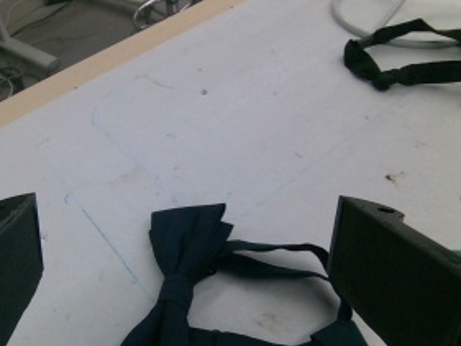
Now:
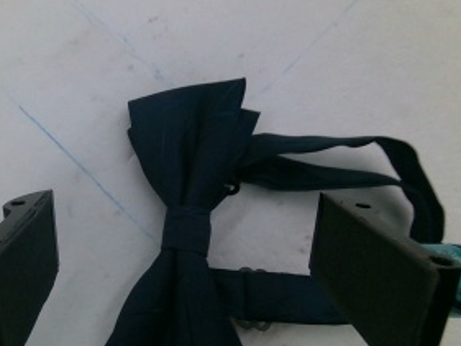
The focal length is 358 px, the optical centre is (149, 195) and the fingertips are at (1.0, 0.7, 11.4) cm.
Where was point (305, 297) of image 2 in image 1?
out of view
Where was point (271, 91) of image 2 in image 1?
[248, 216]
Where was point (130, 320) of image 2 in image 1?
out of view
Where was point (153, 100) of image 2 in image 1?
[167, 212]
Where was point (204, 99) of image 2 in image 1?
[198, 213]
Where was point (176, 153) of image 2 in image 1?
[175, 243]
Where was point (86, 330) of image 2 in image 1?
out of view
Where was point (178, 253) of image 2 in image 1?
[167, 303]
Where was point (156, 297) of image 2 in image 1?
[146, 332]
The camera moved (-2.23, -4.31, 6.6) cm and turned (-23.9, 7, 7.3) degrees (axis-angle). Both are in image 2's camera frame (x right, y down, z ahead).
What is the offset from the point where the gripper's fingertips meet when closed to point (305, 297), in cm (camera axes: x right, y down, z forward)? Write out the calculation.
Match in image 1: out of view, so can't triangulate
Estimated depth ≈ 12.7 cm
Right of the camera = (x - centre x) · depth / focal length = (305 - 149) · 12.7 / 358 = 5.5 cm
Down from the camera = (y - centre y) · depth / focal length = (297 - 195) · 12.7 / 358 = 3.6 cm
From the fingertips = (right, down, depth) - fingertips = (5.5, 3.6, 12.7) - (1.0, 0.7, 11.4) = (4.5, 2.9, 1.3) cm
Would closing now pinch that exact spot? no
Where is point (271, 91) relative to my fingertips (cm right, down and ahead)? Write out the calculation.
Match in image 1: (248, 216)
Lens distortion: small
With the camera's turn undone = (248, 216) rotated by (23.9, -7, -7.3) degrees = (199, 52)
Parallax in x = 199 - 271 = -72 px
Pixels from centre = 199 - 149 = 50 px
Depth = (focal length · move right - pixels from centre · move ahead) / parallax = (358 · (-2.23) - 50 · 6.6) / (-72) = (-798.34 - 330) / (-72) = -1128.34 / (-72) = 15.7 cm
Right of the camera = (x - centre x) · depth / focal length = (271 - 149) · 15.7 / 358 = 5.4 cm
Down from the camera = (y - centre y) · depth / focal length = (91 - 195) · 15.7 / 358 = -4.6 cm
From the fingertips = (right, down, depth) - fingertips = (5.4, -4.6, 15.7) - (1.0, 0.7, 11.4) = (4.4, -5.3, 4.3) cm
Would closing now pinch that exact spot? no
